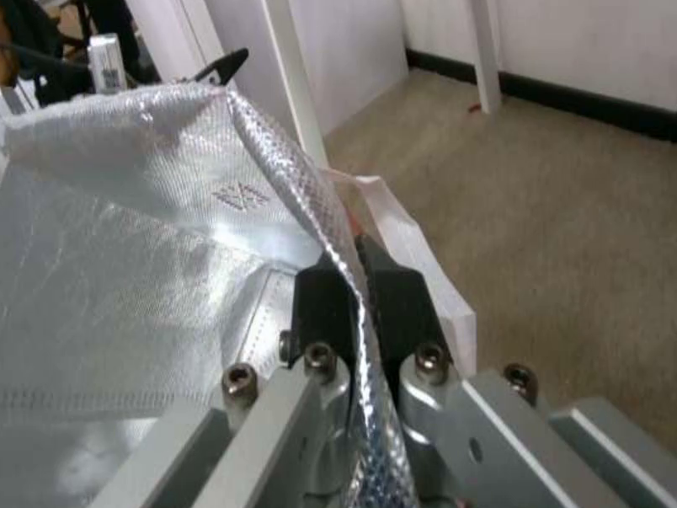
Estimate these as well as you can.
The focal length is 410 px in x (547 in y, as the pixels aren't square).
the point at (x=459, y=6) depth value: 1.208 metres
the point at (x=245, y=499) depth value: 0.063 metres
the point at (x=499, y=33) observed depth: 1.117 metres
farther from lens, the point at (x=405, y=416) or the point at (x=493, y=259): the point at (x=493, y=259)
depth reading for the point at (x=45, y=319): 0.186 metres
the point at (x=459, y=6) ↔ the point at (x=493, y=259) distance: 0.675 metres
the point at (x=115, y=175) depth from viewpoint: 0.164 metres
